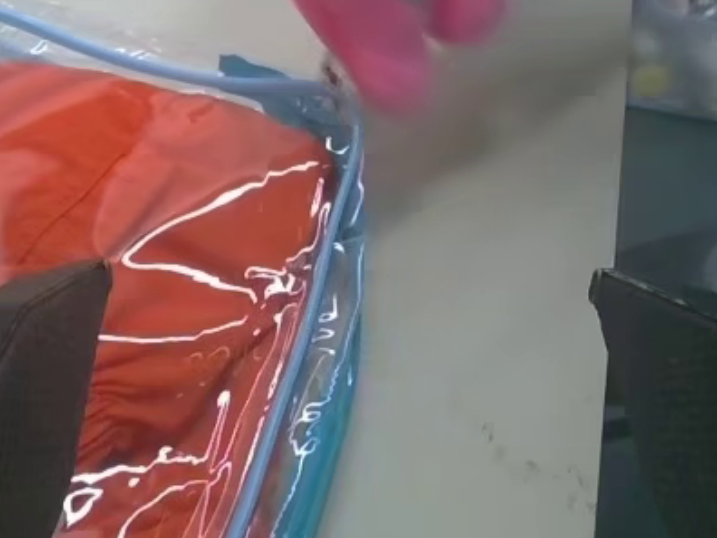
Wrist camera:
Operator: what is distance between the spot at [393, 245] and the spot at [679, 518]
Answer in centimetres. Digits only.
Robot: 17.1
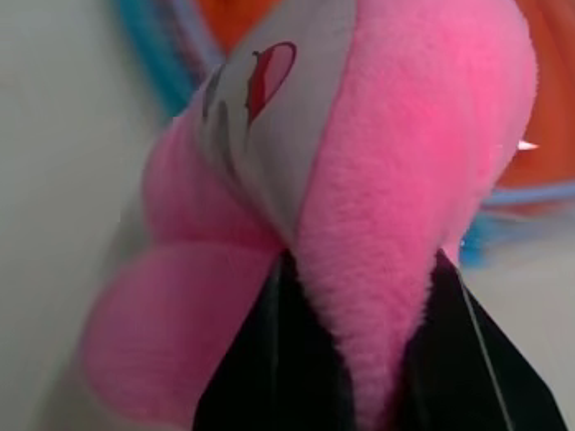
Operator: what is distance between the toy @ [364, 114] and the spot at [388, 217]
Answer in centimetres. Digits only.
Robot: 1.2
